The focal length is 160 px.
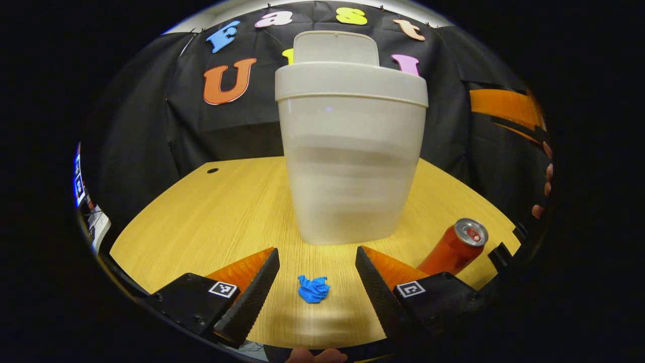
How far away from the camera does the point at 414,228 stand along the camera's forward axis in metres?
0.255

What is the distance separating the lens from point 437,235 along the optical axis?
233 millimetres

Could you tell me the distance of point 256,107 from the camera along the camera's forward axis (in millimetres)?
602

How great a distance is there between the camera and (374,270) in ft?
0.331

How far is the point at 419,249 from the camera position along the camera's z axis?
0.213 m

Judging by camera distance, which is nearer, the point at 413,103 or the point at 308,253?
the point at 413,103

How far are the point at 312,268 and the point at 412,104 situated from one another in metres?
0.273

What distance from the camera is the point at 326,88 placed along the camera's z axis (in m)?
0.130

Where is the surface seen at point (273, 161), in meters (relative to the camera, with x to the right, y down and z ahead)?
(-0.196, -0.118, 0.654)

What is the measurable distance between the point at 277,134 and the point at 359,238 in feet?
1.993

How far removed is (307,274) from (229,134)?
74.1cm

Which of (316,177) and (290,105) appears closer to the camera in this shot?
(290,105)

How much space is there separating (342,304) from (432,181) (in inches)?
19.19

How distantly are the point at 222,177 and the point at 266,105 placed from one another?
0.400m

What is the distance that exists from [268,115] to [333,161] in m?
0.604

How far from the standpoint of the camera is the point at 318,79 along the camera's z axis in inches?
4.90

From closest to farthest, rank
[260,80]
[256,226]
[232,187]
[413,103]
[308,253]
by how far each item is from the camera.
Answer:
1. [413,103]
2. [308,253]
3. [256,226]
4. [232,187]
5. [260,80]

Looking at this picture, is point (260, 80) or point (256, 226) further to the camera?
point (260, 80)

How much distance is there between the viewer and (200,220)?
285mm

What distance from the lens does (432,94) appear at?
530mm

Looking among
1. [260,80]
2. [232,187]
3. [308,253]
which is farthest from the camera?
[260,80]

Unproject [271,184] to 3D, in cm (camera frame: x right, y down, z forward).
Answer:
(-14.4, -0.3, 45.9)

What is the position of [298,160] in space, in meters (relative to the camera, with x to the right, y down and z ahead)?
(-0.024, -0.032, 0.174)
